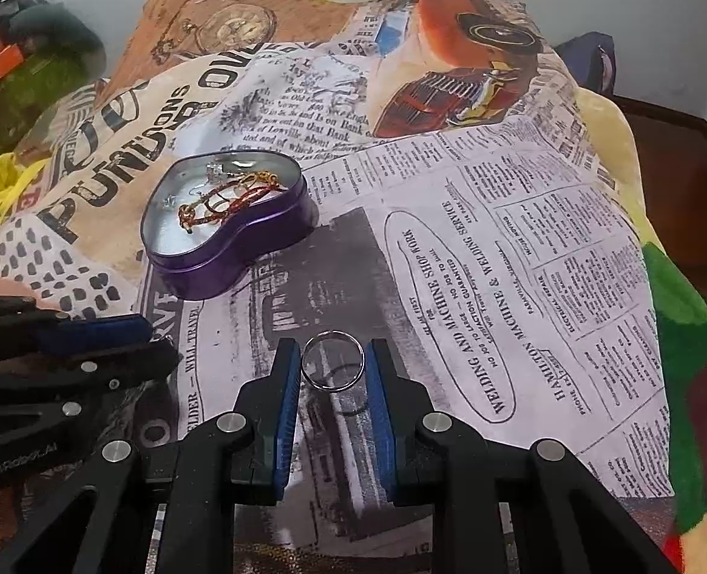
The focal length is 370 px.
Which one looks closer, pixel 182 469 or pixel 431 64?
pixel 182 469

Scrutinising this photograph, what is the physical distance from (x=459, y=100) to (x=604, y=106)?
228mm

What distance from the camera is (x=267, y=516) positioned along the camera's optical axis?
11.7cm

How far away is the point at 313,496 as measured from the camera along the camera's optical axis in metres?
0.12

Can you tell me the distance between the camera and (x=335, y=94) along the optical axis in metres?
0.29

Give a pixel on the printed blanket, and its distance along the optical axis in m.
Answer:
(521, 253), 0.187 m

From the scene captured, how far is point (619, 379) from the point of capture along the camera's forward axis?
0.14m

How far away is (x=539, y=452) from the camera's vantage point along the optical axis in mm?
69

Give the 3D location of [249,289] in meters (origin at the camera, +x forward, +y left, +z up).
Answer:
(0.193, 0.055, -0.002)

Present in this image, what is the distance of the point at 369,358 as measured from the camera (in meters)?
0.11

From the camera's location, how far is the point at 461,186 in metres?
0.22

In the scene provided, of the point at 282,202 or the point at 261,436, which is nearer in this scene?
the point at 261,436

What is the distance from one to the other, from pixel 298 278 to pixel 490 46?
490mm

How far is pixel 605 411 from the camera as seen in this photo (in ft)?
0.42

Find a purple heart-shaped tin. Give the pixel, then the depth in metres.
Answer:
(224,271), 0.190 metres

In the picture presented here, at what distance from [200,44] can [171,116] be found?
0.857 feet

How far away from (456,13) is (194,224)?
23.39 inches

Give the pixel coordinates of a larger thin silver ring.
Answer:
(333,360)

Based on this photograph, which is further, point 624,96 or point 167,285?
point 624,96

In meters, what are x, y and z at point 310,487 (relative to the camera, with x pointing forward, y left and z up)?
(0.124, 0.015, -0.075)

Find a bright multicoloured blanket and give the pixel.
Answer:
(703, 405)
